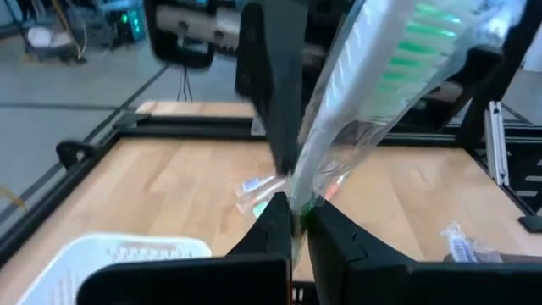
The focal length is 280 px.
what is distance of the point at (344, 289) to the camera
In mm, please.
Depth: 61 mm.
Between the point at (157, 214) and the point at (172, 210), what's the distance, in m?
Looks like 0.022 m.
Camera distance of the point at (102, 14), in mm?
About 4060 mm from the camera.
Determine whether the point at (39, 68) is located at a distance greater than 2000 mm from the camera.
Yes
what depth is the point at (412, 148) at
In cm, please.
Depth: 55.6 cm.
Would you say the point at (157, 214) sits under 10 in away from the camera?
No
